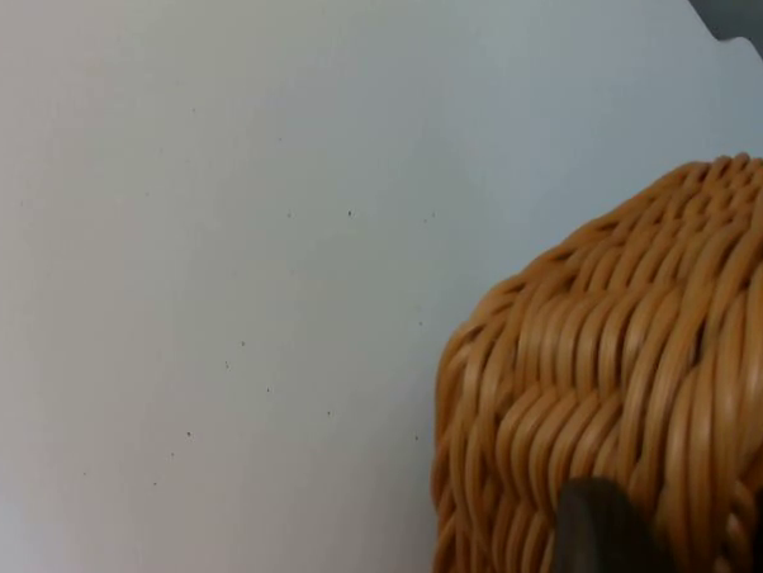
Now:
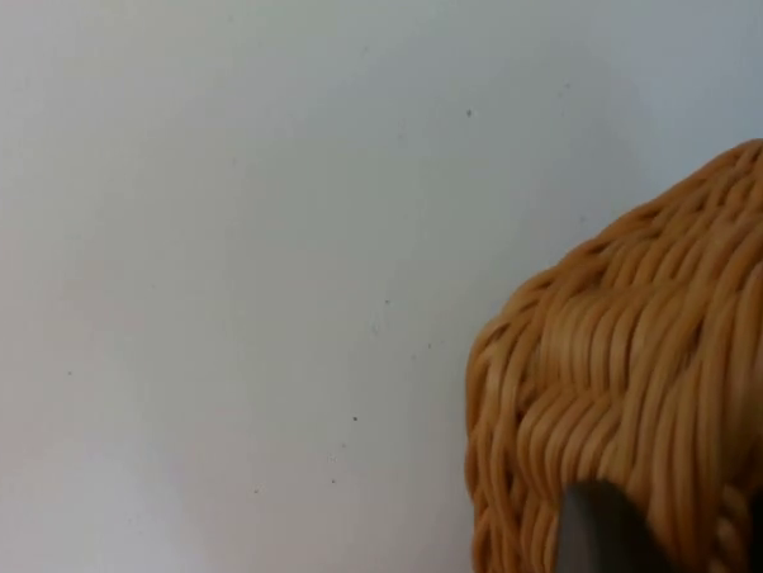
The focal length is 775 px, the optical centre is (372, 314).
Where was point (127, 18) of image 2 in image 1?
[79, 55]
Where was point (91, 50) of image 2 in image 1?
[43, 71]
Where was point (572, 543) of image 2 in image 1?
on the gripper
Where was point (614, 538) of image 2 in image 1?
on the gripper
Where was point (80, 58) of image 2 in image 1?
[31, 75]
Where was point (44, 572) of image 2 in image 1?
out of view
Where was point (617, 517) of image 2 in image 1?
on the gripper
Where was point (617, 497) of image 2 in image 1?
on the gripper
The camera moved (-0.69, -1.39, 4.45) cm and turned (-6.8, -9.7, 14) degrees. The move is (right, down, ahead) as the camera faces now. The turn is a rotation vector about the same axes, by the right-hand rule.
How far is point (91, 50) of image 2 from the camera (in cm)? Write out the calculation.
Same point in image 1: (43, 71)
Lens distortion: small
With the camera's turn undone = (43, 71) rotated by (6.8, 9.7, -14) degrees = (121, 56)
Disparity in x = 121 − 91 = 30 px
Pixels from centre = 121 − 372 = -251 px
Depth = (focal length × move right − pixels from centre × move ahead) ÷ disparity = (775 × (-0.69) − (-251) × 4.45) ÷ 30 = (-534.75 − (-1116.95)) ÷ 30 = 582.2 ÷ 30 = 19.4 cm
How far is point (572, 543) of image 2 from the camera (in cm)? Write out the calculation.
Same point in image 1: it moves with the camera, so can't triangulate
Depth ≈ 10.7 cm
